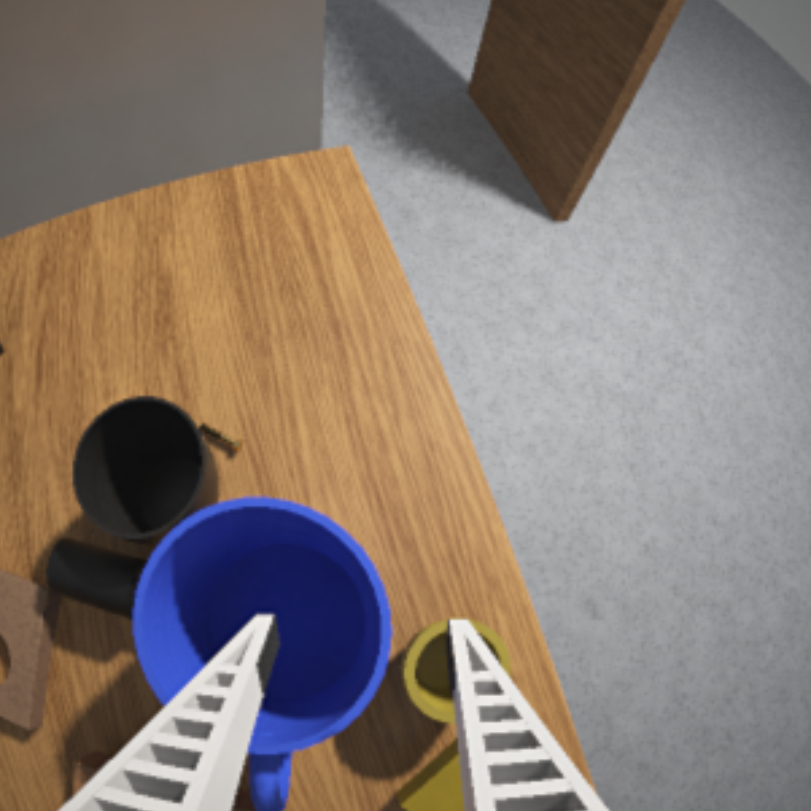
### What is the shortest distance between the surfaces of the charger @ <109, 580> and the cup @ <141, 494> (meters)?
0.007 m

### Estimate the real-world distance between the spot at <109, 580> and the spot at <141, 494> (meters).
0.058 m

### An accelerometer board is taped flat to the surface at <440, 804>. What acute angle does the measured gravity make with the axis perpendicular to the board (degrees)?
0 deg

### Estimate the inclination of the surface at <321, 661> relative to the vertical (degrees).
90 deg

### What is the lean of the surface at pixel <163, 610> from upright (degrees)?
0 deg

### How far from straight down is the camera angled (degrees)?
24 deg

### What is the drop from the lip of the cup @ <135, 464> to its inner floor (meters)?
0.058 m

